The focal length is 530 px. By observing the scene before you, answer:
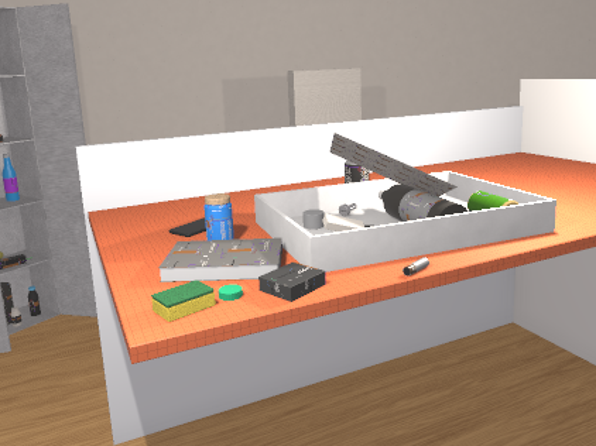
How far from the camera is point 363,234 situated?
105.6cm

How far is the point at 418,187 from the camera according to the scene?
1.324 metres

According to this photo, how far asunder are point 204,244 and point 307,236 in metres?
0.245

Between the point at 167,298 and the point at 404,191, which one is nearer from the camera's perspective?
the point at 167,298

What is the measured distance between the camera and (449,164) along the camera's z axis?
6.773 feet

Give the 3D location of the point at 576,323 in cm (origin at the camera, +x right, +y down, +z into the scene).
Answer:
(111.8, 40.1, 218.0)

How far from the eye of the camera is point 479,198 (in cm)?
131.2

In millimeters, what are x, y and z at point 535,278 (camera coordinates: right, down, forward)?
(1026, 237, 2326)

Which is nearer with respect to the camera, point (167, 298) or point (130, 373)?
point (167, 298)

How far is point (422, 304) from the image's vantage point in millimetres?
2233

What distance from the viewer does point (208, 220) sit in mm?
1194

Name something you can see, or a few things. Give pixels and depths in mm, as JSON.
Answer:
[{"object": "box", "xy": [291, 281], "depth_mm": 937}, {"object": "sponge", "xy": [182, 299], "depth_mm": 874}, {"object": "jar", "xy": [219, 218], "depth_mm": 1185}]

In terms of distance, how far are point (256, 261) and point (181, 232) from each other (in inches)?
13.91

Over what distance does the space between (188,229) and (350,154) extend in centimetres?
44.8

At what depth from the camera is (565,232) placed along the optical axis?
4.014 feet

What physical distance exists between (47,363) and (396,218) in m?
1.742

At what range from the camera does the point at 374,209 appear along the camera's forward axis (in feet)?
4.796
